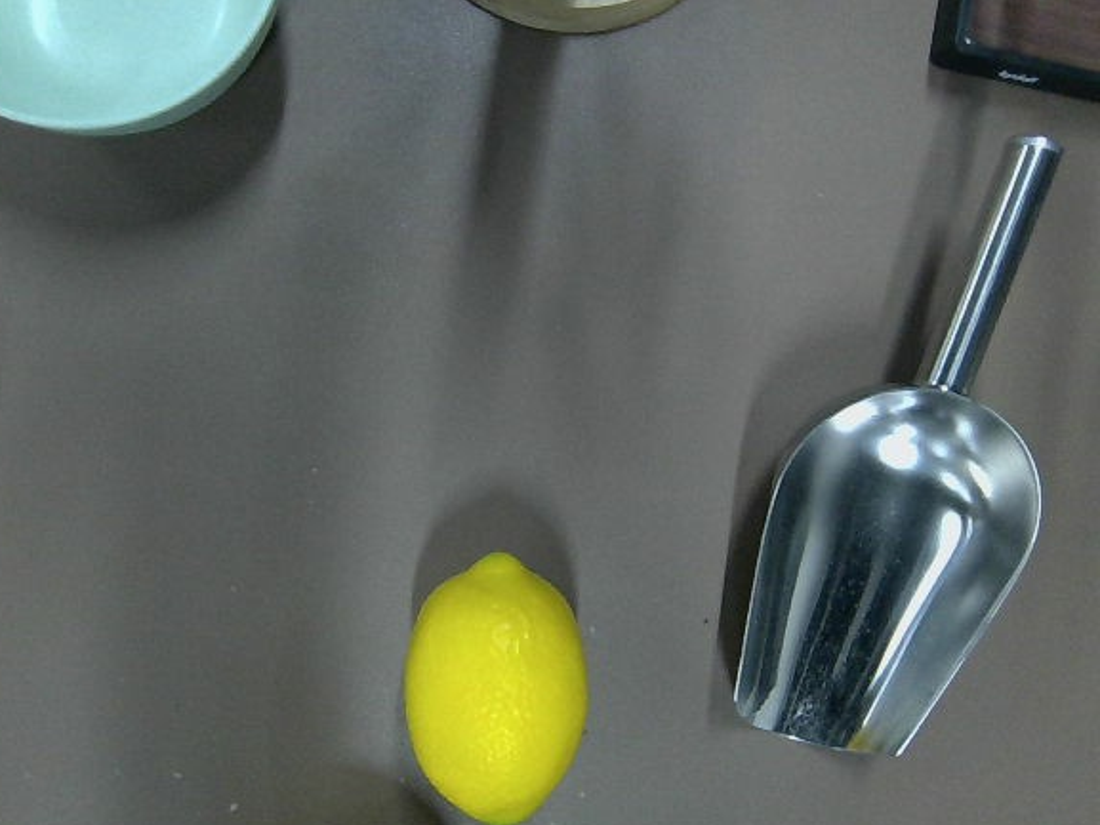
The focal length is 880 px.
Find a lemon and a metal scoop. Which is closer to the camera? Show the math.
Lemon: pixel (496, 669), depth ≈ 28.5 cm
Metal scoop: pixel (902, 519), depth ≈ 32.8 cm
Depths: 28.5 < 32.8
Closer: lemon
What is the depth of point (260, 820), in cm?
33.9
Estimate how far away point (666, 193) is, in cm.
35.6
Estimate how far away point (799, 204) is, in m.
0.359
